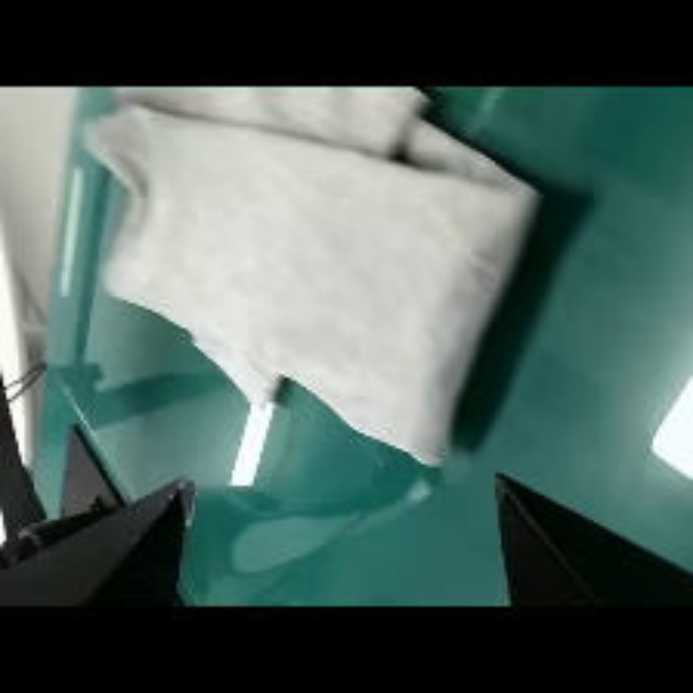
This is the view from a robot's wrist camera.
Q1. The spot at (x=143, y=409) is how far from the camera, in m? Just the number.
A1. 0.547

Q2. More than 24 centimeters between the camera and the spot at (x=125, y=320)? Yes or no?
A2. Yes.

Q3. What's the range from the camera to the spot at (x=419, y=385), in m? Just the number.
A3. 0.294

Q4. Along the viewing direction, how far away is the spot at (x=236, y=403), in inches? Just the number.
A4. 17.1

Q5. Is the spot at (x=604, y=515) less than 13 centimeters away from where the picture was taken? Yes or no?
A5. No.

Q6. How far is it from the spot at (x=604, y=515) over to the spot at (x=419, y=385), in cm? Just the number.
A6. 8.6

